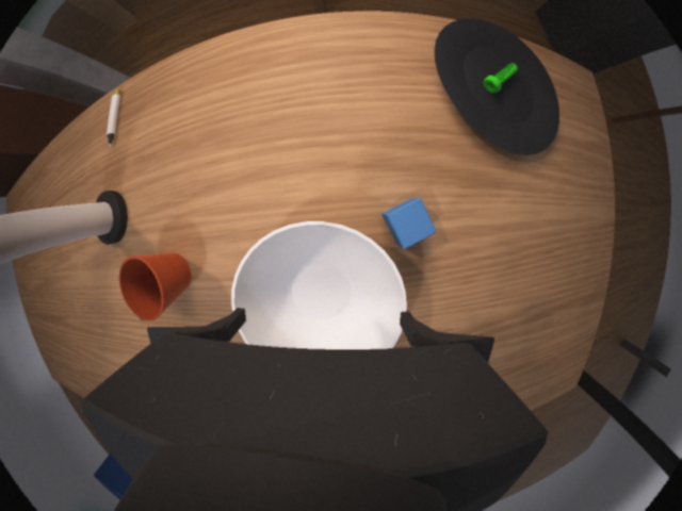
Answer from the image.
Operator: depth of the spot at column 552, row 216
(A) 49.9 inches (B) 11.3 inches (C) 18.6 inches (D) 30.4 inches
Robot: B
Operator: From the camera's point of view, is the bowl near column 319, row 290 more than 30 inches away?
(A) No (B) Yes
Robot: A
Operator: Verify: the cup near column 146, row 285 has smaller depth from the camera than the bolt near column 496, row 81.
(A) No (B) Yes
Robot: A
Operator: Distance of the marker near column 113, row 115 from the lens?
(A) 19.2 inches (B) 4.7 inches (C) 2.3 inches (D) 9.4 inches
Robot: D
